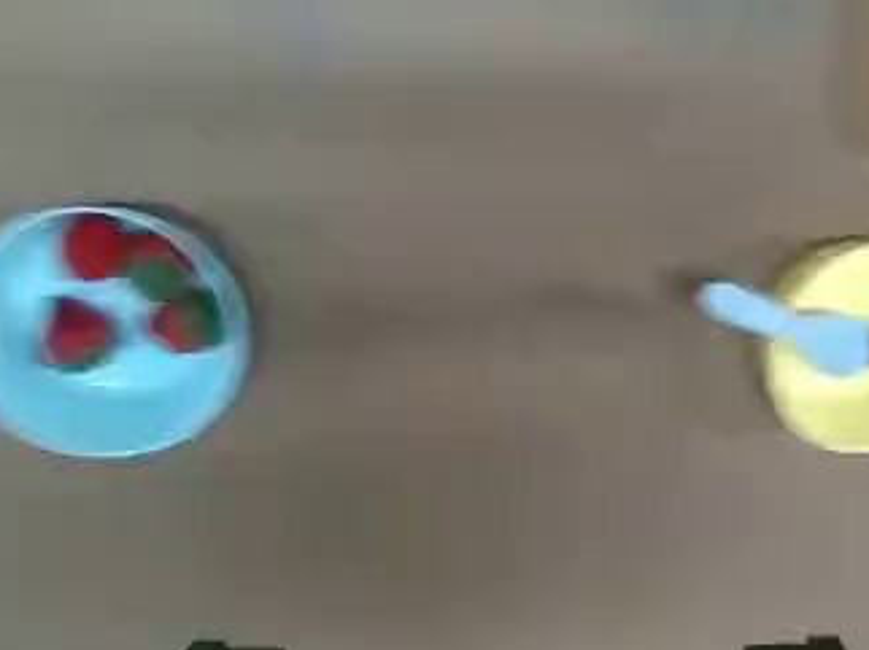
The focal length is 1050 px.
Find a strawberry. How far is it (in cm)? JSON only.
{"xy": [79, 335], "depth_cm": 46.8}
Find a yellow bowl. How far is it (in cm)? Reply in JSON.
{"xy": [864, 279], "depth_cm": 55.6}
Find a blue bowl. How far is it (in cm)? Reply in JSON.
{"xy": [144, 400], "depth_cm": 50.2}
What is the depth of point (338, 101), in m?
0.492
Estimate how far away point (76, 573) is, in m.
0.548
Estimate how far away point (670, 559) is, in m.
0.627
